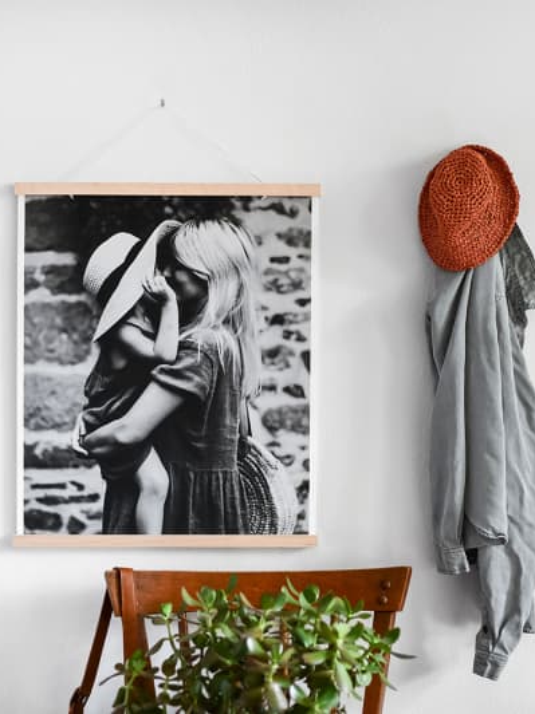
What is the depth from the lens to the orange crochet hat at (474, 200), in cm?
166.0
